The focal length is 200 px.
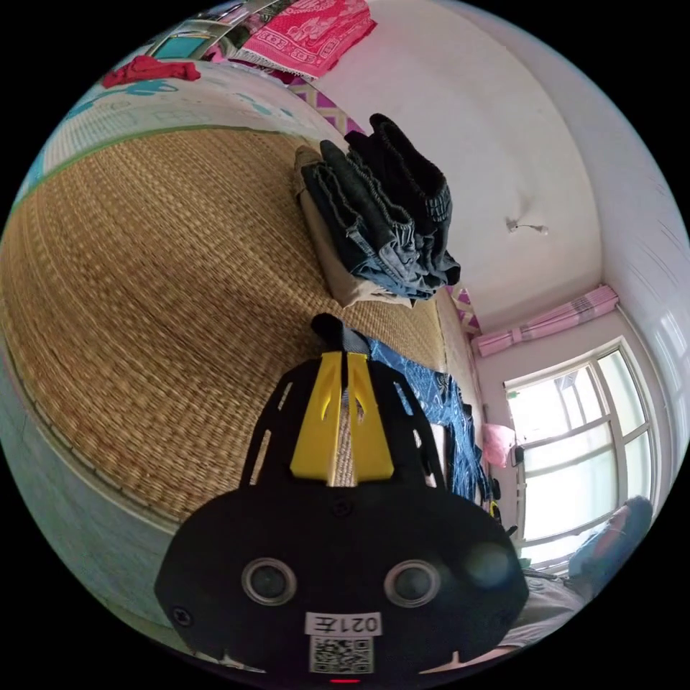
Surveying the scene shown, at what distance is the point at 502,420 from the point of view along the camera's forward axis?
67.14 inches

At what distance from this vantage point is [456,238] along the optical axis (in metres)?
1.612

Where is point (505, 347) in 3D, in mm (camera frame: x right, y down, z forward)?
(1954, -43, 2041)

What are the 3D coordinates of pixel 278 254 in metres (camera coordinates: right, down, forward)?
(-0.089, -0.125, 0.236)

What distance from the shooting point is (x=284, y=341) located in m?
0.205

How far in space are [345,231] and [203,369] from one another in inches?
9.40

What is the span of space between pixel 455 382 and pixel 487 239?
1680 millimetres

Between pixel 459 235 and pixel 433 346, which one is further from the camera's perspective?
pixel 459 235

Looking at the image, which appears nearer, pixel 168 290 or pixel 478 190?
pixel 168 290

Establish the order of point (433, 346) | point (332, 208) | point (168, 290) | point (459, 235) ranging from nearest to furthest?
point (168, 290), point (332, 208), point (433, 346), point (459, 235)

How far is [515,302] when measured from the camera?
189.8cm

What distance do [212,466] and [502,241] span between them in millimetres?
2419

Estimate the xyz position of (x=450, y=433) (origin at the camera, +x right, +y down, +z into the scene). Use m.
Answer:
(0.319, 0.256, 0.548)

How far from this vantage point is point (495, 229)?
55.52 inches

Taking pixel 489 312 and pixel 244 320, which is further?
pixel 489 312

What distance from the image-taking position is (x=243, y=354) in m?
0.164

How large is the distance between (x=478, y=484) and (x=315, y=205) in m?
1.287

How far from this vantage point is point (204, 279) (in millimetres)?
151

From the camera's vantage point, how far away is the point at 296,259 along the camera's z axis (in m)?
0.261

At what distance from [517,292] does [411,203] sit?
252.9 cm

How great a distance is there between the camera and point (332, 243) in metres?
0.280

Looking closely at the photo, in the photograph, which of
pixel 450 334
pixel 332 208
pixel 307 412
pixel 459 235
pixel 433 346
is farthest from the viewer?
pixel 459 235

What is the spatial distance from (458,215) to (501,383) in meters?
1.847
